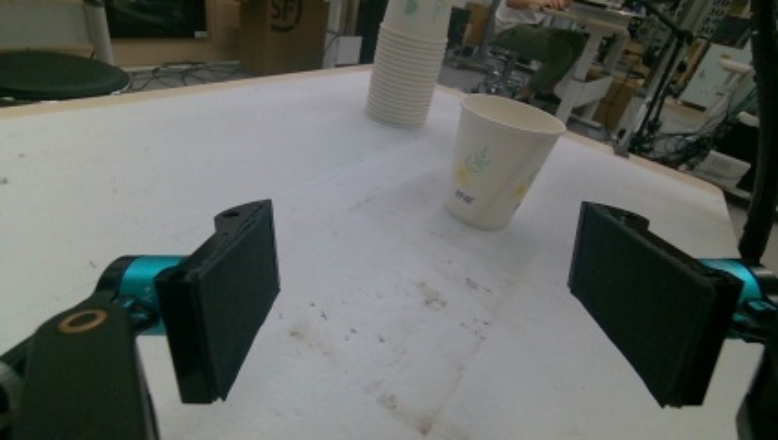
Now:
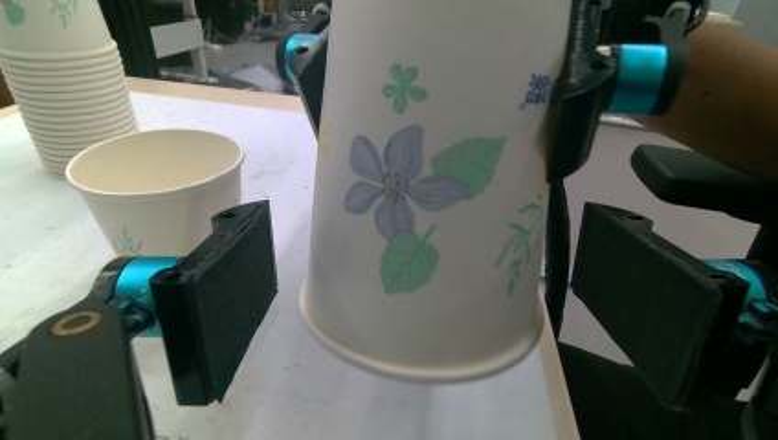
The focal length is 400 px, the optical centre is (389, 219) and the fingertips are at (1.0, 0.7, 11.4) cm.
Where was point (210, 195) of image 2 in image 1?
[543, 144]
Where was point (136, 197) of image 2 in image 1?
[510, 128]
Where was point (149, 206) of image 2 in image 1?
[512, 137]
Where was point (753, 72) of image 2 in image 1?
out of view
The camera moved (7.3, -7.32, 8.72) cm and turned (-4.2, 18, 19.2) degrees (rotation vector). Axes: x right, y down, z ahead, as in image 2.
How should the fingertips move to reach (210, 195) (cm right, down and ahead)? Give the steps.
In image 1: (543, 144)
Lens distortion: small
Without the rotation = (543, 144) rotated by (4.2, -18, -19.2) degrees = (378, 94)
Disparity in x = 378 - 210 = 168 px
Pixels from centre = 378 - 389 = -11 px
Depth = (focal length * move right - pixels from centre * move ahead) / disparity = (400 * 7.3 - (-11) * 8.72) / 168 = (2920 - (-95.92)) / 168 = 3015.92 / 168 = 18.0 cm
Right of the camera = (x - centre x) * depth / focal length = (210 - 389) * 18.0 / 400 = -8.1 cm
Down from the camera = (y - centre y) * depth / focal length = (195 - 219) * 18.0 / 400 = -1.1 cm
From the fingertips = (right, down, depth) - fingertips = (-8.1, -1.1, 18.0) - (1.0, 0.7, 11.4) = (-9.1, -1.8, 6.6) cm
Would closing now pinch that exact spot? no
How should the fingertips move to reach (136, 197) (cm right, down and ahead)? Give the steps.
In image 1: (510, 128)
Lens distortion: small
Without the rotation = (510, 128) rotated by (4.2, -18, -19.2) degrees = (343, 86)
Disparity in x = 343 - 136 = 207 px
Pixels from centre = 343 - 389 = -46 px
Depth = (focal length * move right - pixels from centre * move ahead) / disparity = (400 * 7.3 - (-46) * 8.72) / 207 = (2920 - (-401.12)) / 207 = 3321.12 / 207 = 16.0 cm
Right of the camera = (x - centre x) * depth / focal length = (136 - 389) * 16.0 / 400 = -10.1 cm
Down from the camera = (y - centre y) * depth / focal length = (197 - 219) * 16.0 / 400 = -0.9 cm
From the fingertips = (right, down, depth) - fingertips = (-10.1, -0.9, 16.0) - (1.0, 0.7, 11.4) = (-11.1, -1.6, 4.6) cm
Would closing now pinch that exact spot? no
